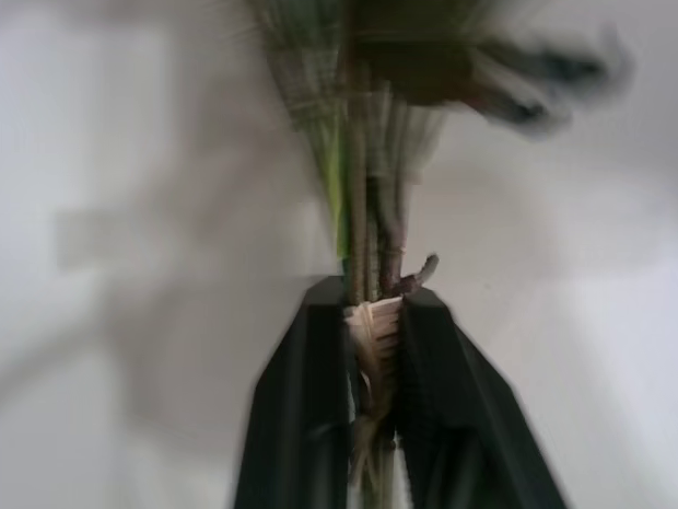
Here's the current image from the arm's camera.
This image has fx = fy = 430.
> Give the depth of the spot at (609, 360) relative to the camera.
approximately 4.7 inches
> distance camera the spot at (437, 377)
approximately 2.7 inches
> Depth reading at the spot at (262, 417)?
approximately 2.5 inches
